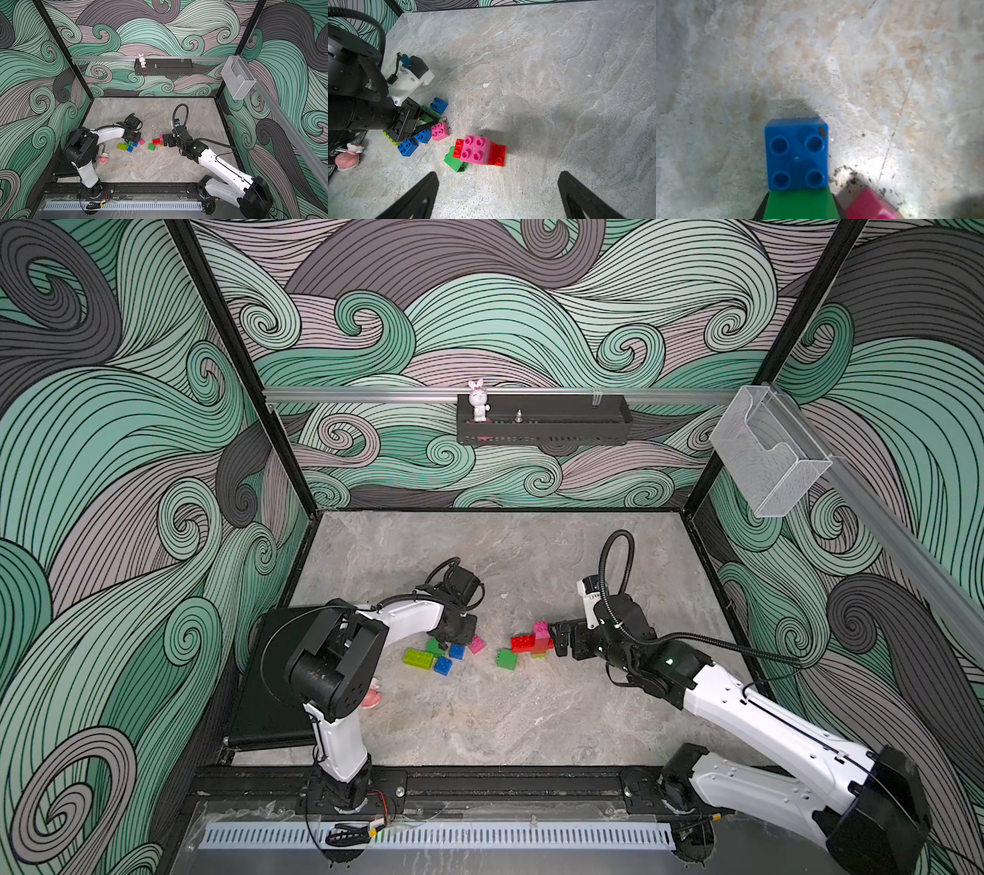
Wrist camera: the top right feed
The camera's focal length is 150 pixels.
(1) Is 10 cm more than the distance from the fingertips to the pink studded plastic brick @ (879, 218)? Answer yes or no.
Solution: Yes.
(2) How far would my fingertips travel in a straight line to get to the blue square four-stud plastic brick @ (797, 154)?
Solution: About 3.6 cm.
